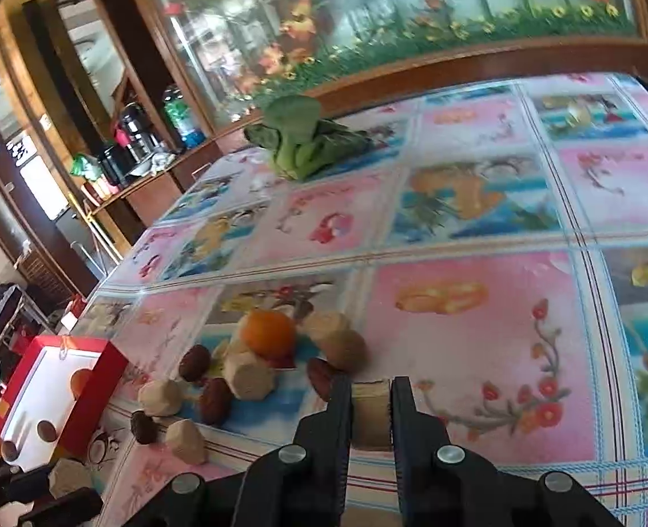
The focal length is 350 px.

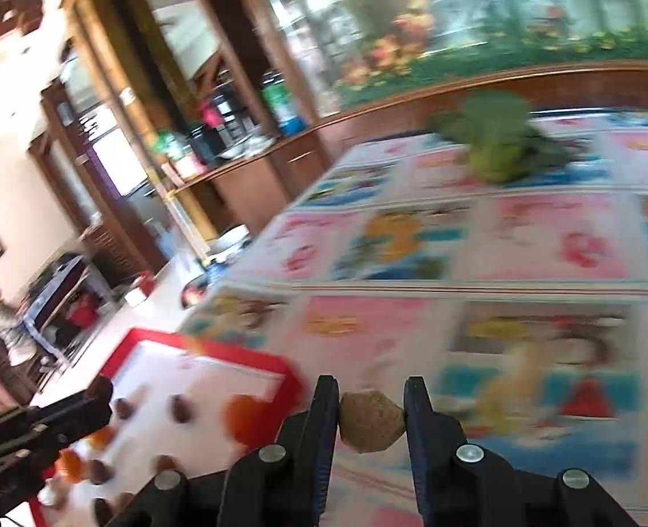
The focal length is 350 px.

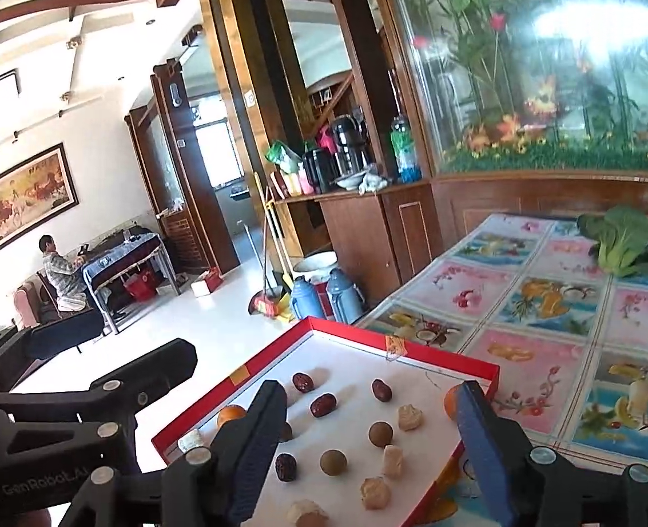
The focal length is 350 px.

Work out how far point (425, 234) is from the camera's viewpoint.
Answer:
Point (425, 234) sits about 64.6 inches away.
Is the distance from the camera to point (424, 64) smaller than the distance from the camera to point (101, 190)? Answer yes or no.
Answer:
yes
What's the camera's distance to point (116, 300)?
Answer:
I'd estimate 141.0 inches.
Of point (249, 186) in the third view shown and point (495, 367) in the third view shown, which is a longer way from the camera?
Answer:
My answer is point (249, 186) in the third view shown.
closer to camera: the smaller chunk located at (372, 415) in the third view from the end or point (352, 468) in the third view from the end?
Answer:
the smaller chunk located at (372, 415) in the third view from the end
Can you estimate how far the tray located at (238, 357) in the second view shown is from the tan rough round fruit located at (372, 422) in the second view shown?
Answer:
Roughly 7.4 inches.
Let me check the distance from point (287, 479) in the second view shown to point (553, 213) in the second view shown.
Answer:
That's roughly 12.1 inches.
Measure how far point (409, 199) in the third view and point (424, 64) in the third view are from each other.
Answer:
About 25.8 inches apart.
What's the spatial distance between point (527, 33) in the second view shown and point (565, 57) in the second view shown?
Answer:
Roughly 6.1 inches.
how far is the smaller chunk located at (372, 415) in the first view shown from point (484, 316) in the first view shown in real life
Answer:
Close to 3.8 inches.
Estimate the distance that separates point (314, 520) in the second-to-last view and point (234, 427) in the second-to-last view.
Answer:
Close to 6.4 inches.
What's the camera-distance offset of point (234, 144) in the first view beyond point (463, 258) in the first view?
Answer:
Just about 49.3 inches.
